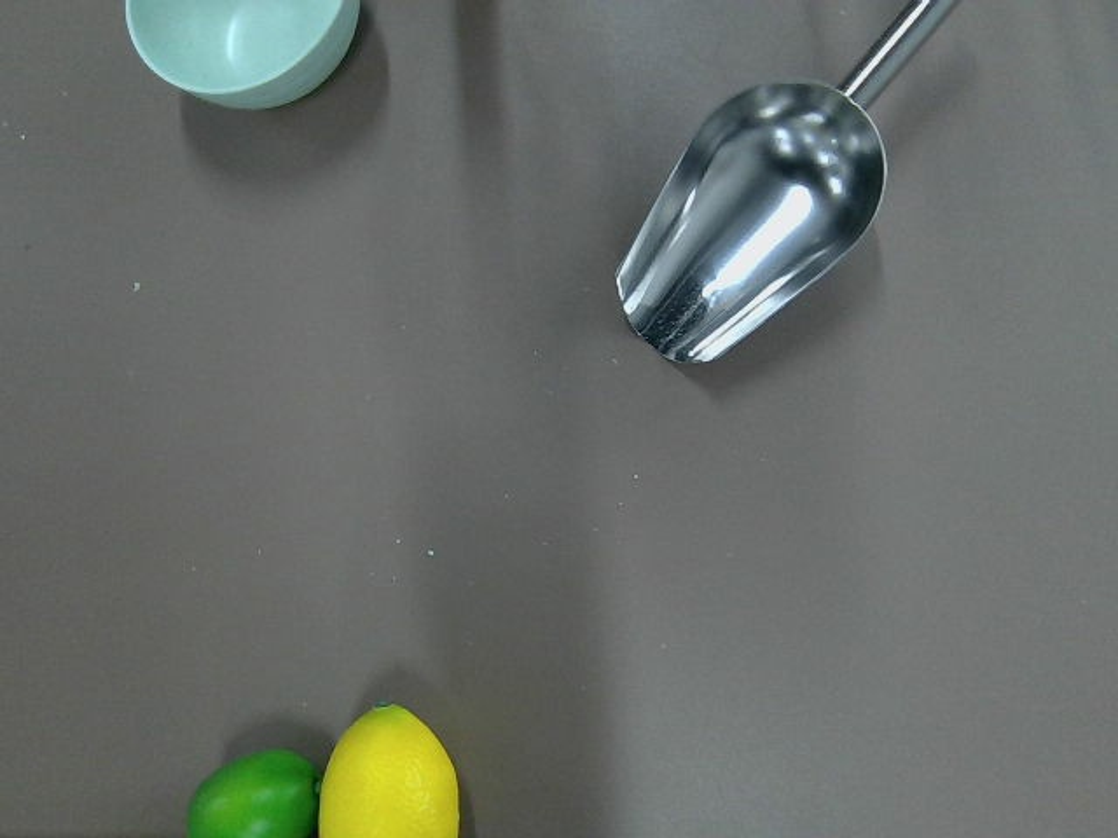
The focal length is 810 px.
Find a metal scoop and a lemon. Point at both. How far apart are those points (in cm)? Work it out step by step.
Metal scoop: at (774, 187), depth ≈ 41.3 cm
Lemon: at (390, 784), depth ≈ 37.3 cm
Gap across the image ≈ 34.4 cm
Depth gap = 41.3 - 37.3 = 4.0 cm
Distance = √(gap across the image² + depth gap²) = √(34.4² + 4.0²) = 34.6 cm
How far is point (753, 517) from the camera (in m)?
0.417
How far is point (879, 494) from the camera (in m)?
0.408
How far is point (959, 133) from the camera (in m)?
0.425
